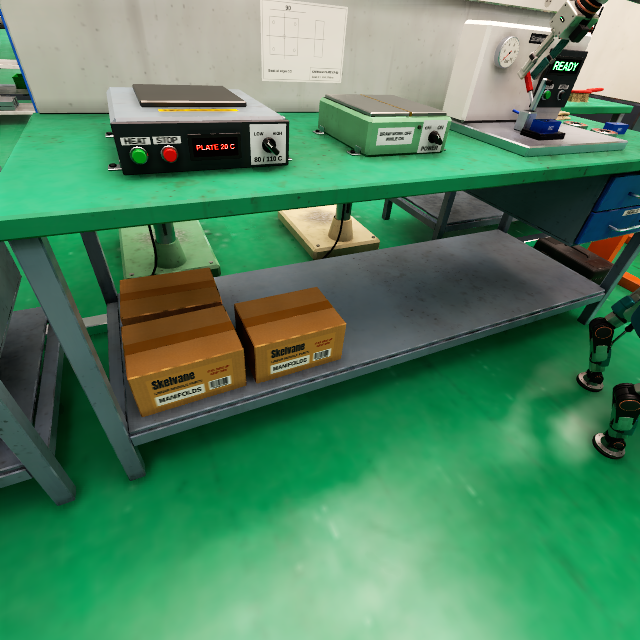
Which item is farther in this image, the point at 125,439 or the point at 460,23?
the point at 460,23

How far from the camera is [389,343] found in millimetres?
1333

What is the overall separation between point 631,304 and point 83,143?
1768 mm

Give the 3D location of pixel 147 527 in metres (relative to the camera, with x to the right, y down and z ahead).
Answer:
(-0.470, 0.566, 1.000)

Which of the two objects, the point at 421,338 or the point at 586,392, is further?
the point at 586,392

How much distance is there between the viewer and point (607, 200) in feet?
4.127

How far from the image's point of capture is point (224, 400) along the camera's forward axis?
1084mm

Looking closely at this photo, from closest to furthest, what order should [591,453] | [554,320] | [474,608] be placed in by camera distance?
[474,608], [591,453], [554,320]

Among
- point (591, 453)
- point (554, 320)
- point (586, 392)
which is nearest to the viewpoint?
point (591, 453)

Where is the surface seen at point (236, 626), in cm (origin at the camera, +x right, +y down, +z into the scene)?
(-19.4, 71.2, 85.2)

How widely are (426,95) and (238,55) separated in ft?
2.549

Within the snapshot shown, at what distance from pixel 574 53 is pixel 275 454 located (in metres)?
1.678

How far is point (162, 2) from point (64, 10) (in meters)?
0.244

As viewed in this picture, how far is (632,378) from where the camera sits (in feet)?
5.238

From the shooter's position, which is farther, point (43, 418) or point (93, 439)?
point (93, 439)

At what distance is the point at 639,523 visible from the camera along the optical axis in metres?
1.108

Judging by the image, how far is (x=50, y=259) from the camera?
642mm

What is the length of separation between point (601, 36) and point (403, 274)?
2.405 metres

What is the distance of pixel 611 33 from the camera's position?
7.971 feet

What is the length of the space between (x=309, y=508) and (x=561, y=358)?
1327 mm

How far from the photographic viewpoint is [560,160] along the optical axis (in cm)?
106.9

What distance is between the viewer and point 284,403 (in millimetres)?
1356

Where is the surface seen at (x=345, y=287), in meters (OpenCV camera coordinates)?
(0.111, -0.141, 1.595)
